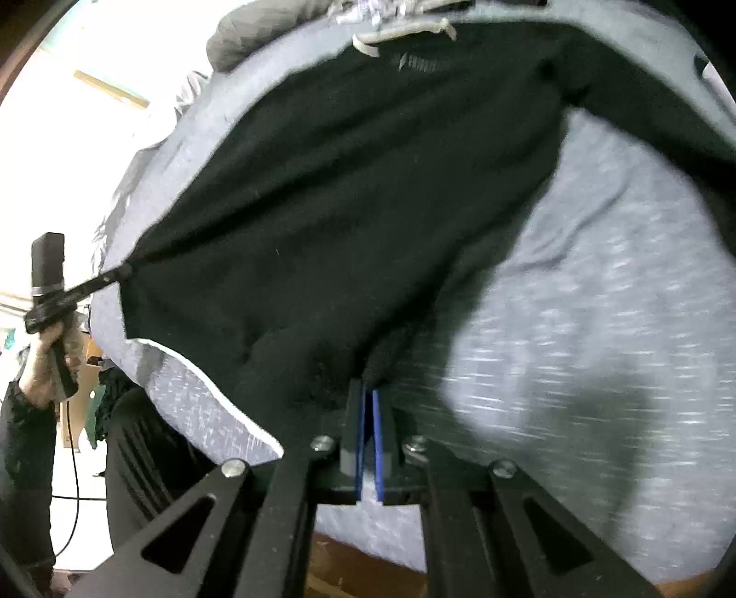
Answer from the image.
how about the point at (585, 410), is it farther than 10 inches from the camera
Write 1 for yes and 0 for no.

0

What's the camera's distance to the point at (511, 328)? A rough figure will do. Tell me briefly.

6 inches from the camera.

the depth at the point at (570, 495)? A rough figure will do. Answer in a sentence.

It's 4 inches away.

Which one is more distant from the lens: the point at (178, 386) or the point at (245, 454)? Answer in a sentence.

My answer is the point at (178, 386).

